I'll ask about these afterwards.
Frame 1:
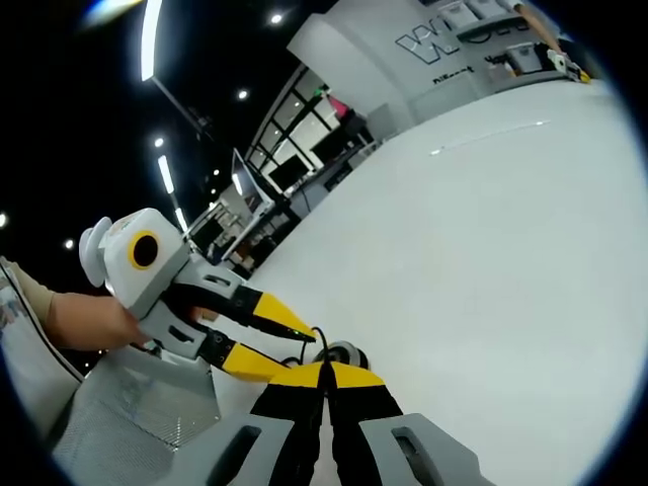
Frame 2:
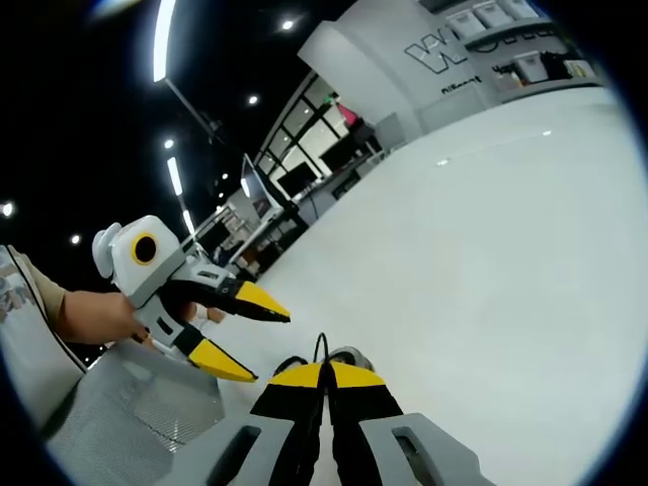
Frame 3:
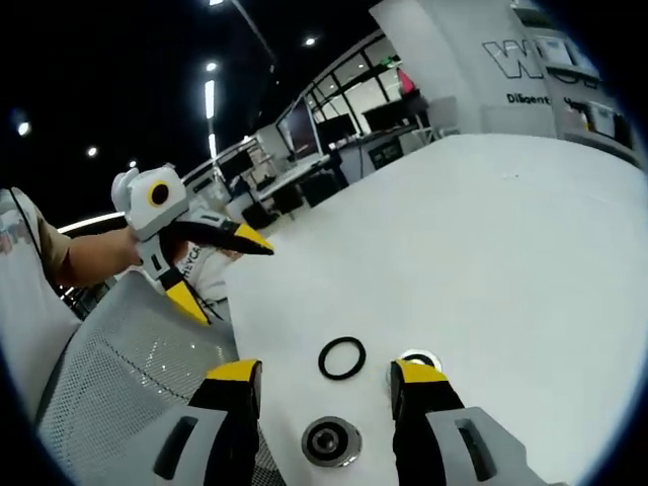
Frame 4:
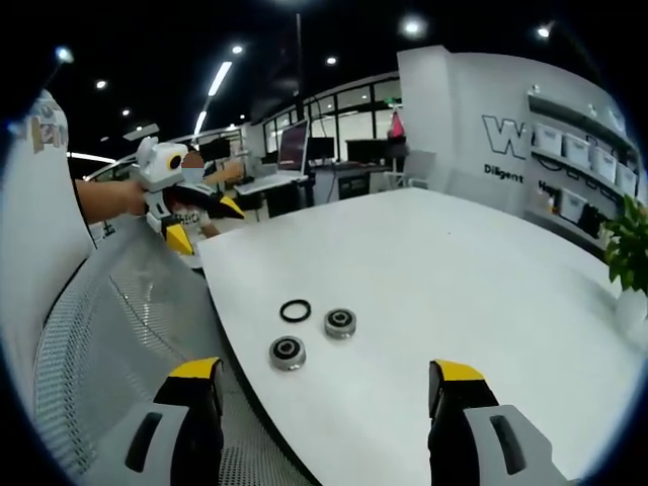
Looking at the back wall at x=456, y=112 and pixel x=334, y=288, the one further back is the back wall at x=456, y=112.
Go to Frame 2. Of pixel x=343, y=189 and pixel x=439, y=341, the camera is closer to pixel x=439, y=341.
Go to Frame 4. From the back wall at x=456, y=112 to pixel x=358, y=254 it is 2260 millimetres.
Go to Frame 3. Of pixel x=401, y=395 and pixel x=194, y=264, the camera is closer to pixel x=401, y=395.
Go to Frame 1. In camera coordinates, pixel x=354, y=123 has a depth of 1959 millimetres.
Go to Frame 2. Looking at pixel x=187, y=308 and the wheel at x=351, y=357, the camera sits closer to the wheel at x=351, y=357.
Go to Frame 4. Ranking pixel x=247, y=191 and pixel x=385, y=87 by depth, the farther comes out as pixel x=385, y=87.
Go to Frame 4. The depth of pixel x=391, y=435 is 144 millimetres.
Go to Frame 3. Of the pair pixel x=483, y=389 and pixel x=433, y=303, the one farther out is pixel x=433, y=303.
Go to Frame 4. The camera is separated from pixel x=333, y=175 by 2010 millimetres.
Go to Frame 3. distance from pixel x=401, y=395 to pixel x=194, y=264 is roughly 1035 millimetres
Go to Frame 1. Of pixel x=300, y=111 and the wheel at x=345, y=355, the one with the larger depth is pixel x=300, y=111.
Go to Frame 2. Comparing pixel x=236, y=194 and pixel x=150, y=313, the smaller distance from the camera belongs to pixel x=150, y=313.
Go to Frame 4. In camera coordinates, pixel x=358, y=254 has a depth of 457 millimetres.
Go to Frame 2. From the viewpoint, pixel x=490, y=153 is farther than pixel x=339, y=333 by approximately 68 millimetres.
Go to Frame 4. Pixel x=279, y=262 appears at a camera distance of 442 millimetres.
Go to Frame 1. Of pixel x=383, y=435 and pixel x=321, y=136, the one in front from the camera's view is pixel x=383, y=435.
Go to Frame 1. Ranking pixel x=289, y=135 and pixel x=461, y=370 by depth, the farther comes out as pixel x=289, y=135.
